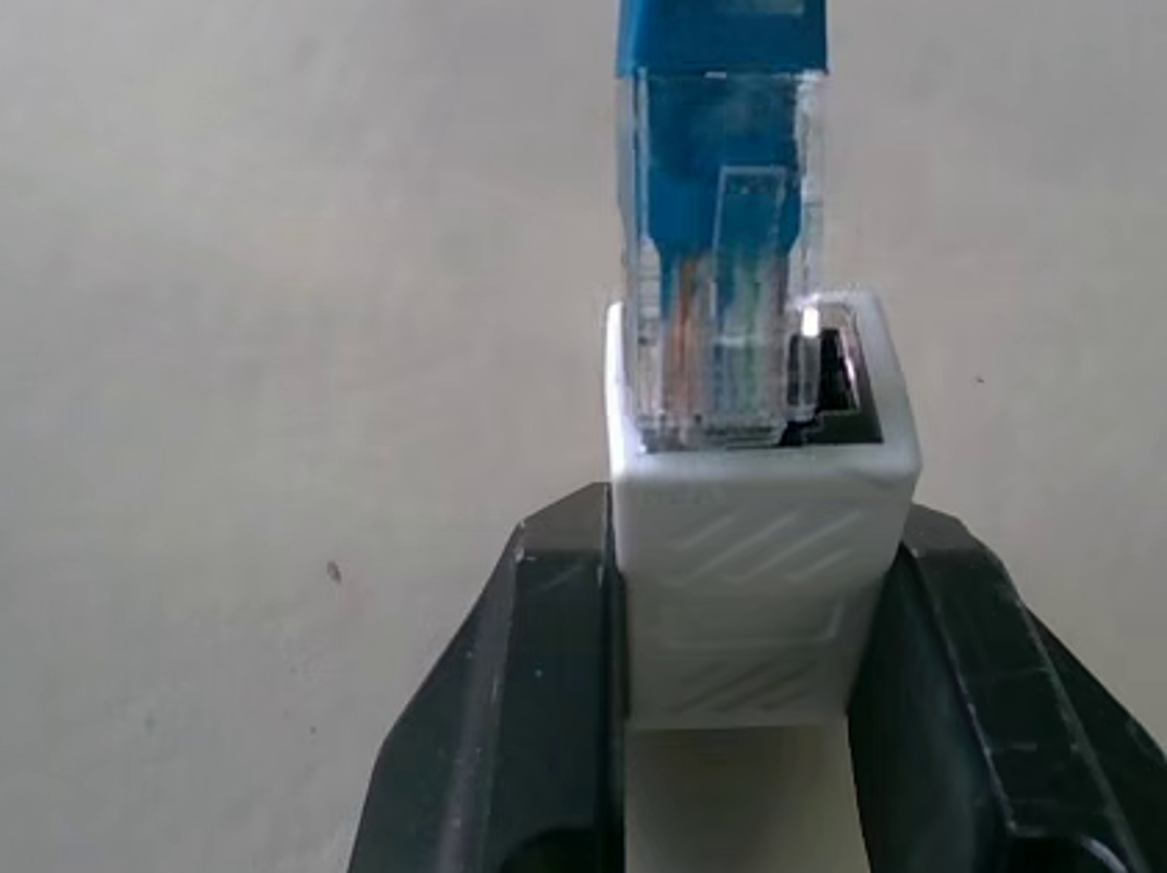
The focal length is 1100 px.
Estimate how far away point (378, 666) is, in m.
0.102
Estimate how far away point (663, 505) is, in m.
0.075
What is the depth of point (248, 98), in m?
0.135
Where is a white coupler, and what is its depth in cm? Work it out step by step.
Position in the image: (758, 575)
Endpoints: (613, 521), (909, 502)
Size in pixels = √((909 - 613)² + (521 - 502)²) = 297 px
Actual size ≈ 2.1 cm
Distance = focal length · actual size / size in pixels = 1100 · 2.1 / 297 = 7.8 cm
